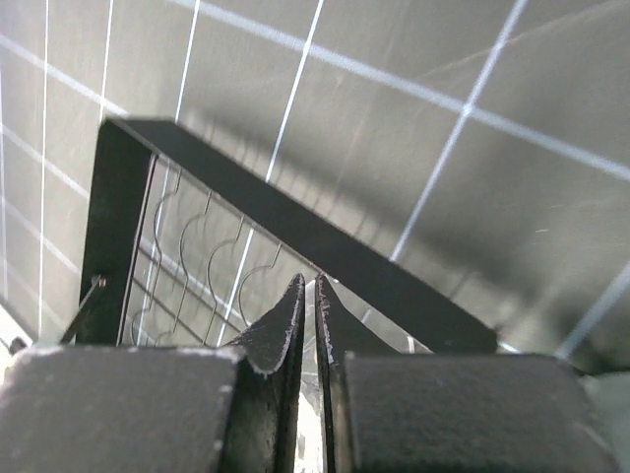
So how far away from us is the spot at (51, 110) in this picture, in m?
about 0.418 m
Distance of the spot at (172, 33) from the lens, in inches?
about 11.9 in
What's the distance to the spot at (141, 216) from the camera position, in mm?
about 330 mm
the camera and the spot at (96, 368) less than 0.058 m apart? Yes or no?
yes
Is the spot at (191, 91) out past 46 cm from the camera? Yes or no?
no
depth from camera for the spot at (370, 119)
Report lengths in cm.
about 23.3 cm
